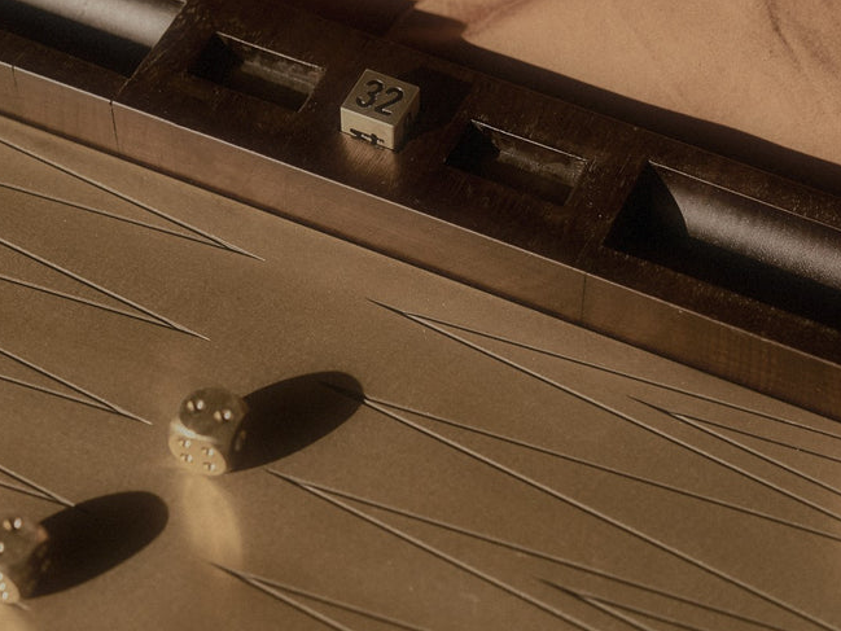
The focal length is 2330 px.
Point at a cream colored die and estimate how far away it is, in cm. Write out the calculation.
Location: (209, 430)
Opposite edges: (193, 472), (224, 389)
Apparent size = sqrt((224 - 193)**2 + (472 - 389)**2) = 89 px
Physical size ~ 1.9 cm
Distance = focal length * physical size / apparent size = 2330 * 1.9 / 89 = 49.7 cm
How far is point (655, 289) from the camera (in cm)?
51.3
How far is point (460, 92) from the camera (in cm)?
55.1
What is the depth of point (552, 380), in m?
0.522
